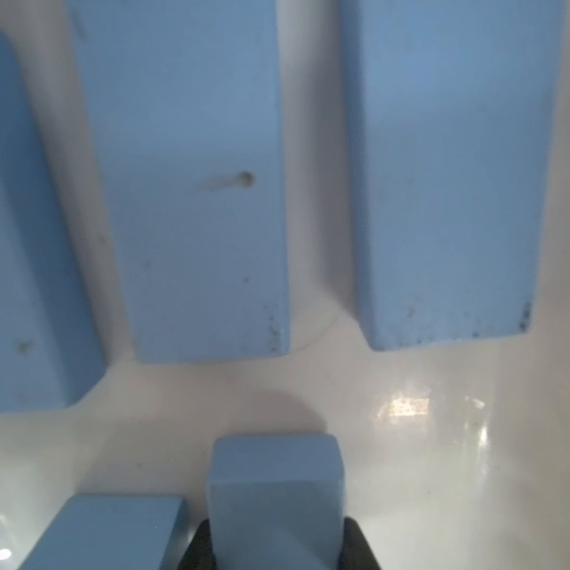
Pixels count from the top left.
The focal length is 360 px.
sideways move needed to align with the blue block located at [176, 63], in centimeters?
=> Estimate: 1.5 centimeters left.
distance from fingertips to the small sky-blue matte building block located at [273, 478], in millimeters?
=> approx 30 millimeters
